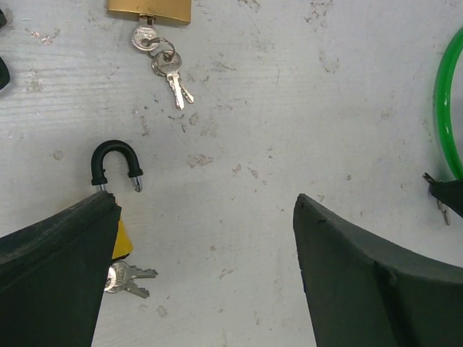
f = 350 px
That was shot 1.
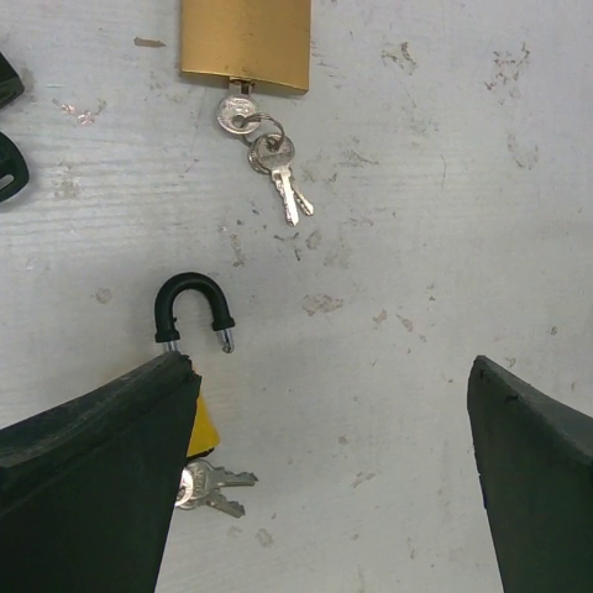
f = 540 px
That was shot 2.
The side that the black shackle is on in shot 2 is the left.
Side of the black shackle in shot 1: left.
